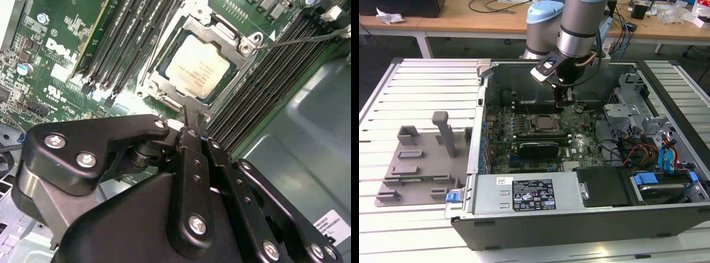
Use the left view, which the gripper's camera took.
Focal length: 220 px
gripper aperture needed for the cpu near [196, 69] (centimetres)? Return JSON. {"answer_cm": 4.4}
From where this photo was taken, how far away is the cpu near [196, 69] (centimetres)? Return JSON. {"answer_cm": 18.2}
